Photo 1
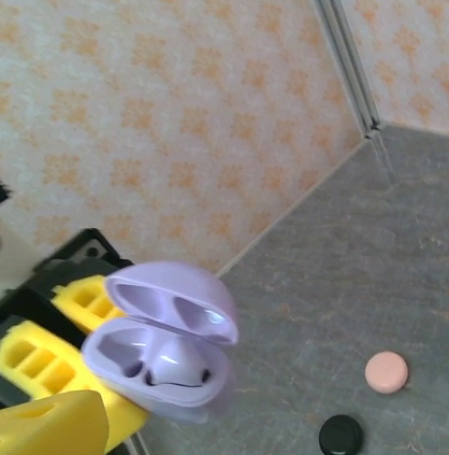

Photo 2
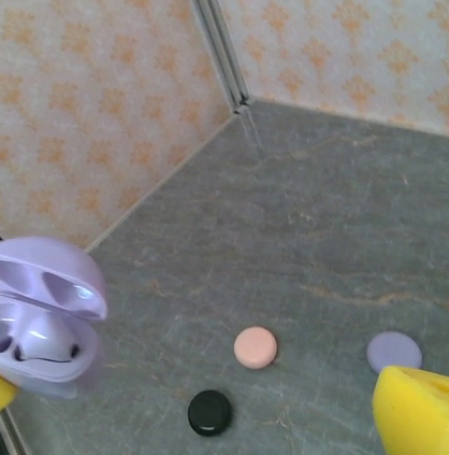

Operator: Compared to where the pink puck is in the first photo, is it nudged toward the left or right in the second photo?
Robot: Left
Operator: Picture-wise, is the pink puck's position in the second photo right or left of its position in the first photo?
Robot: Left
